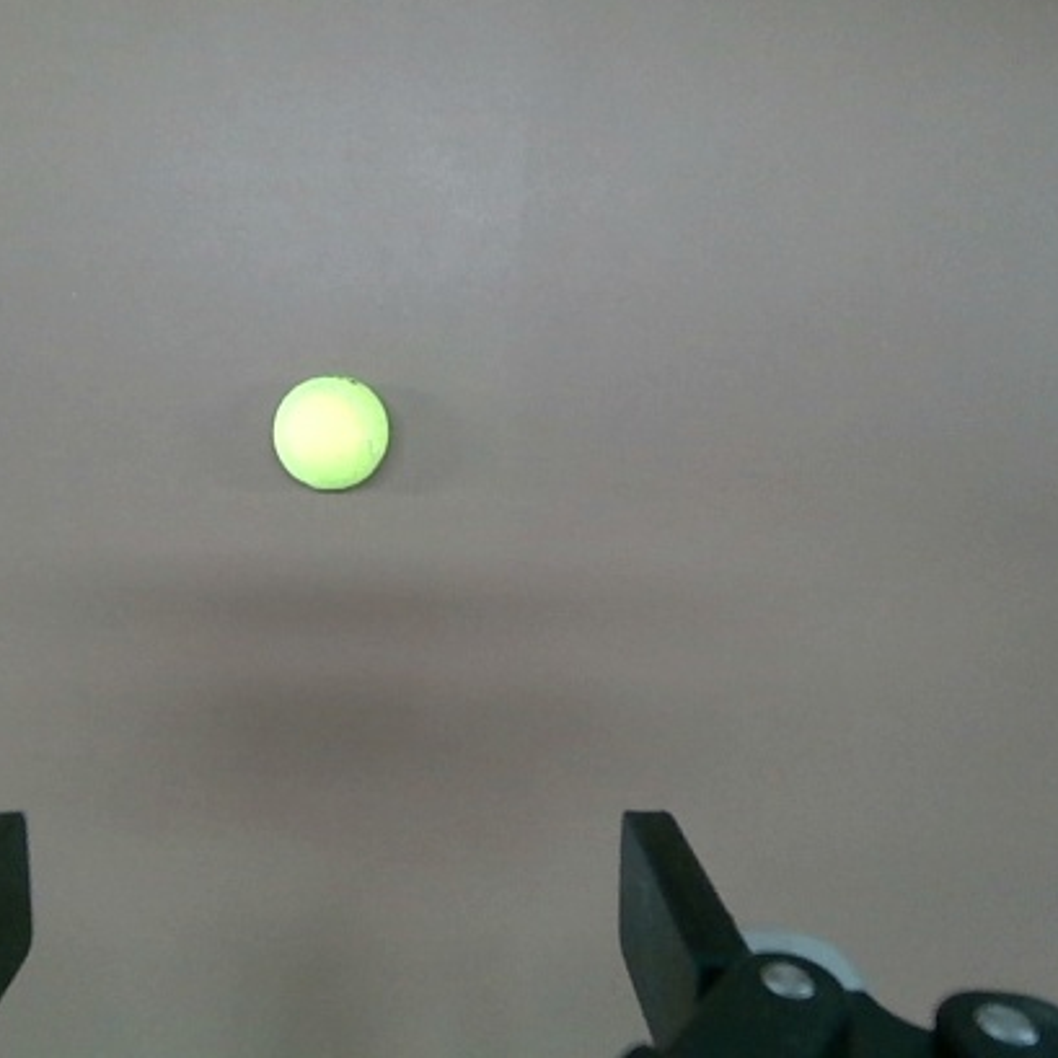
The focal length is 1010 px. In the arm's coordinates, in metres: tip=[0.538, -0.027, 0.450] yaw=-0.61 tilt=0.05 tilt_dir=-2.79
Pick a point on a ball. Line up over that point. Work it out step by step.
Ball: pixel (329, 438)
Where the gripper would land: (395, 459)
Offset right in the image ≈ -0.035 m
Offset up in the image ≈ 0.017 m
Image right, in the arm's axes = (cos(yaw), sin(yaw)) = (cos(-0.61), sin(-0.61)) = (0.820, -0.573)
Image up, in the arm's axes = (-sin(yaw), cos(yaw)) = (0.573, 0.820)
Move = offset right · image right + offset up · image up = -0.035 · (0.820, -0.573) + 0.017 · (0.573, 0.820) = (-0.019, 0.034) m
Goal = tip + move = (0.538, -0.027) + (-0.019, 0.034) = (0.519, 0.007) m
Distance to move = √((-0.019)² + 0.034²) = 0.039 m
Lined up already (within 0.02 m)? 0.039 ≥ 0.02, so no
